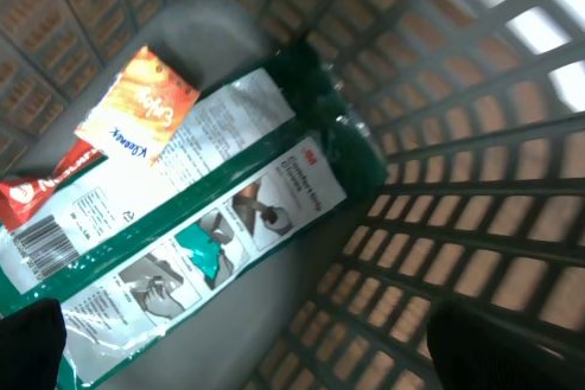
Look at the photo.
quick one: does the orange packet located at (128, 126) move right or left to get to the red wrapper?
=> left
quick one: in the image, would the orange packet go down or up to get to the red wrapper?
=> down
